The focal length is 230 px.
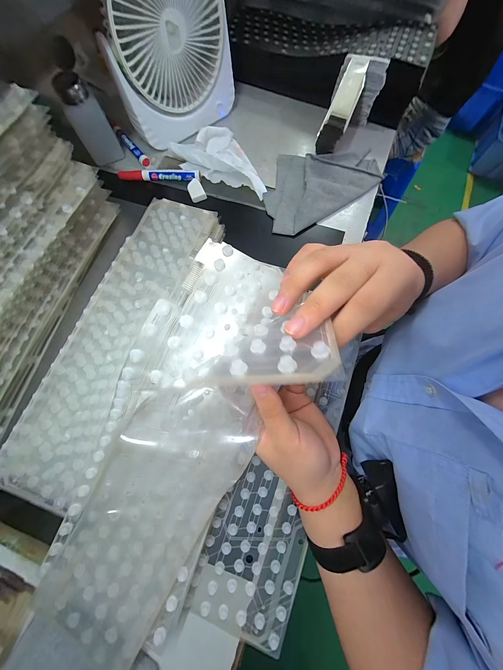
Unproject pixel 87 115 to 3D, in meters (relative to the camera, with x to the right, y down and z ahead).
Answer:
(-0.258, -0.346, 0.354)

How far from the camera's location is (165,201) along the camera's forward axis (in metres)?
0.348

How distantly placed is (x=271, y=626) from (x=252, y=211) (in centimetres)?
54.2

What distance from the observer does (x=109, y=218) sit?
1.178 ft

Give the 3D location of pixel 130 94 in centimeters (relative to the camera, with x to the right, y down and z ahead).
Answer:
(-18.4, -36.8, 34.4)

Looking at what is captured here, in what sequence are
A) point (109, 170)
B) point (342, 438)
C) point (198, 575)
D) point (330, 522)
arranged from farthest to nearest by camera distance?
1. point (109, 170)
2. point (342, 438)
3. point (198, 575)
4. point (330, 522)

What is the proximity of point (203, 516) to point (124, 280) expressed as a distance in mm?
301

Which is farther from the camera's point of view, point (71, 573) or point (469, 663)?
point (71, 573)

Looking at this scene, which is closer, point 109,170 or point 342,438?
point 342,438

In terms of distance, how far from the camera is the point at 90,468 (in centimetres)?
24.1

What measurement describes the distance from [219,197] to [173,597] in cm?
53.1

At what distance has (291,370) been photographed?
0.400ft

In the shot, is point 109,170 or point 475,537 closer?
point 475,537

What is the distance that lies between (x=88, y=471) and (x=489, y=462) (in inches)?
13.63

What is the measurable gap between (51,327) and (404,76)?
68.8cm

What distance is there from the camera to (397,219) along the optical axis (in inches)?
69.03

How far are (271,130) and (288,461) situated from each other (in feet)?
1.848

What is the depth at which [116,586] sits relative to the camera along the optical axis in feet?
0.719

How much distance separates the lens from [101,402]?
0.879 ft

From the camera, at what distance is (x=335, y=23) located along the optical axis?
44.1 centimetres

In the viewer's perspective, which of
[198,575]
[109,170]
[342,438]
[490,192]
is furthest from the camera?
[490,192]

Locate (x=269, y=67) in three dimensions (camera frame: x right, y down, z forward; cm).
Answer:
(3.5, -51.8, 43.7)

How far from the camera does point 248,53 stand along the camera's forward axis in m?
0.428
